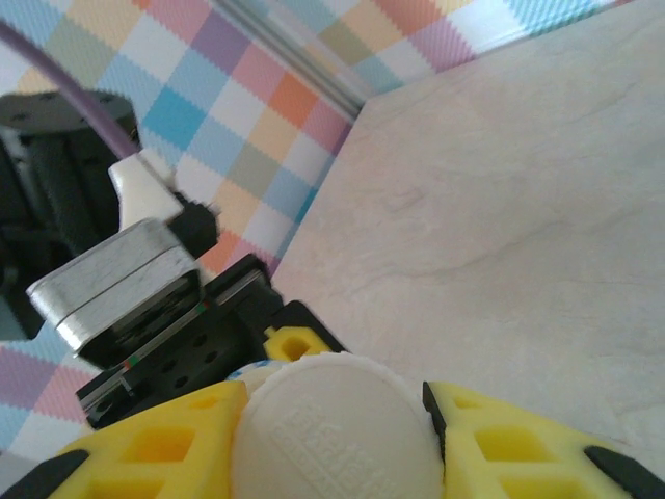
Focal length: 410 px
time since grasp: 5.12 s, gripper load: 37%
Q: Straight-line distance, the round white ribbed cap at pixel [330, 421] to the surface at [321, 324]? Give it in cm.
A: 10.8cm
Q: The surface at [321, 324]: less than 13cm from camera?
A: No
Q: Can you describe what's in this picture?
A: Yellow gripper fingers hold a round white cap in front of a pale marbled surface, with a colourful checkered covering and some black and silver hardware on the left.
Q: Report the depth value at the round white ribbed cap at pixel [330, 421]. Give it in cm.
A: 7.4cm
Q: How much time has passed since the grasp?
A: It has been 5.12 s since the grasp.
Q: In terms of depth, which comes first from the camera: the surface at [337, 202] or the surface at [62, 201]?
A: The surface at [62, 201]
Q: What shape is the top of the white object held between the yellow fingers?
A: It is round.
